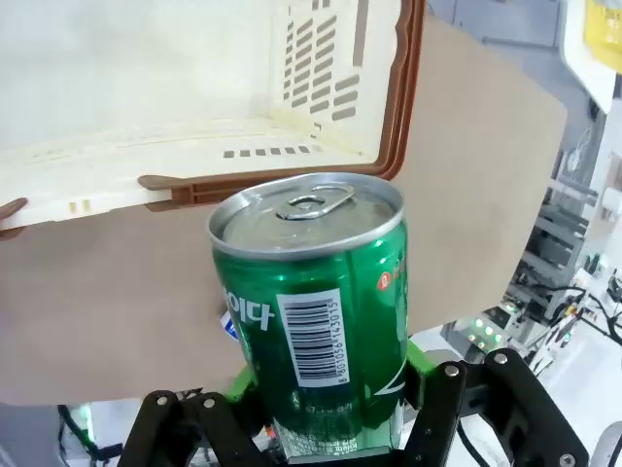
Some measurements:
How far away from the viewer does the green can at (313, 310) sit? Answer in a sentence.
The green can at (313, 310) sits 8.8cm from the camera.
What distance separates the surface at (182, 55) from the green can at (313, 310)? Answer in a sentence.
The Euclidean distance from the surface at (182, 55) to the green can at (313, 310) measures 30.8cm.
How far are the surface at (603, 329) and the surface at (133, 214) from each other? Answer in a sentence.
The direct distance between the surface at (603, 329) and the surface at (133, 214) works out to 331.2cm.
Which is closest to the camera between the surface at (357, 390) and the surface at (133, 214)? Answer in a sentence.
Of the surface at (357, 390) and the surface at (133, 214), the lower depth value goes to the surface at (357, 390).
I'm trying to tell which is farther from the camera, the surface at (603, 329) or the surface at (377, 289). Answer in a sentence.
Checking the surface at (603, 329) against the surface at (377, 289), the farther from the camera turns out to be the surface at (603, 329).
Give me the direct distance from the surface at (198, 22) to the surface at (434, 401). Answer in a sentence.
The Euclidean distance from the surface at (198, 22) to the surface at (434, 401) measures 35.1cm.
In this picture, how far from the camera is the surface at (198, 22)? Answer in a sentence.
By my estimate, the surface at (198, 22) is 28.2cm from the camera.
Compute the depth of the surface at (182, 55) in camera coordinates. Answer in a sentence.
The z-distance from the camera to the surface at (182, 55) is 29.1cm.
